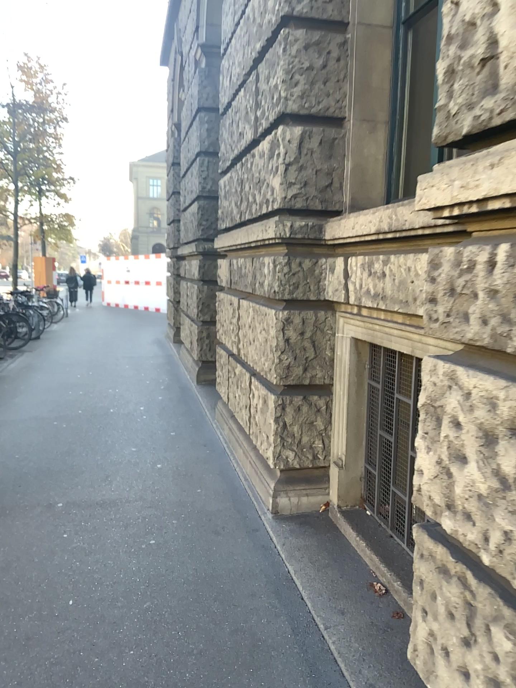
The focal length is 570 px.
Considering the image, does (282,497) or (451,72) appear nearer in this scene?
(451,72)

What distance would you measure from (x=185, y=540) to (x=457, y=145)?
2.52 m

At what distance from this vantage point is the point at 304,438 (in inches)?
134

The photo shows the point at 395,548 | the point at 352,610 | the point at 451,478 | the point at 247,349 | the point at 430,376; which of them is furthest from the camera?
the point at 247,349

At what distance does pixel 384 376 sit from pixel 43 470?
271cm

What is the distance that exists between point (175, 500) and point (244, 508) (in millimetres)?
476

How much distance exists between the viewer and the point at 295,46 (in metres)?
3.30

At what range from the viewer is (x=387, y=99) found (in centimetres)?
320

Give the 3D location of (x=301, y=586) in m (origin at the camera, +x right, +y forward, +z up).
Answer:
(0.21, 2.69, -1.17)

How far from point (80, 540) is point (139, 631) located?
36.9 inches

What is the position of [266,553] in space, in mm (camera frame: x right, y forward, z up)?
(48, 3010, -1142)

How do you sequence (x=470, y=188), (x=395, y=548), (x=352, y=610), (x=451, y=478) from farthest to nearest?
1. (x=395, y=548)
2. (x=352, y=610)
3. (x=451, y=478)
4. (x=470, y=188)

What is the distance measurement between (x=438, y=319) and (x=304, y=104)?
6.97 ft

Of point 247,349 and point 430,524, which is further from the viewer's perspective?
point 247,349

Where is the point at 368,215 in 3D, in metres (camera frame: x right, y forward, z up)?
(0.51, 2.64, 0.56)

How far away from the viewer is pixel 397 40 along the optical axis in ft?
10.4

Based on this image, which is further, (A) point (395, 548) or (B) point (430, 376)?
(A) point (395, 548)

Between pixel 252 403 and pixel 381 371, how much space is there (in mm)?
1121

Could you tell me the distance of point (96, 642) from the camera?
2324 millimetres

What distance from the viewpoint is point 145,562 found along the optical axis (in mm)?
2943

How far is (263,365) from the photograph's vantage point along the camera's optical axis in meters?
3.71

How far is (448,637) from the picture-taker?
152 cm

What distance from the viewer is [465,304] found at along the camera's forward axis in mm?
1451
